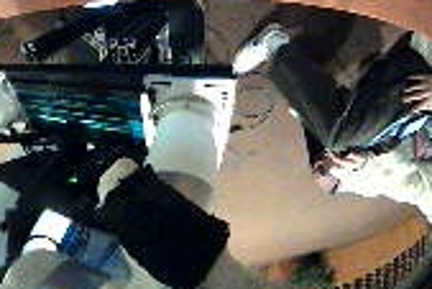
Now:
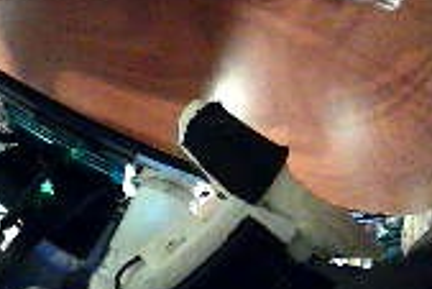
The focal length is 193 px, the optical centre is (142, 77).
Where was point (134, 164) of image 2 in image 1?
[146, 93]
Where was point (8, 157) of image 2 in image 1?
[33, 159]
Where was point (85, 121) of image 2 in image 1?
[93, 69]
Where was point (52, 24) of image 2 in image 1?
out of view
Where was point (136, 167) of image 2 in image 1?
[149, 95]
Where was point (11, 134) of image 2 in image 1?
[31, 133]
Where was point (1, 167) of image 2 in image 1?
[23, 167]
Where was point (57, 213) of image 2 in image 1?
[82, 193]
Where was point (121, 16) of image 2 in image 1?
out of view
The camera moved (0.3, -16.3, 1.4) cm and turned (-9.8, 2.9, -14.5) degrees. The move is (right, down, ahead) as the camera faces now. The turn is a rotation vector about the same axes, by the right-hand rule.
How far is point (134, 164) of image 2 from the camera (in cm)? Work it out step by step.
Match in image 1: (146, 93)
Lens distortion: too large to triangulate
Depth ≈ 27.9 cm
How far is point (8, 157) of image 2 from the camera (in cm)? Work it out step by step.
Match in image 1: (33, 159)
Lens distortion: too large to triangulate
Depth ≈ 45.4 cm
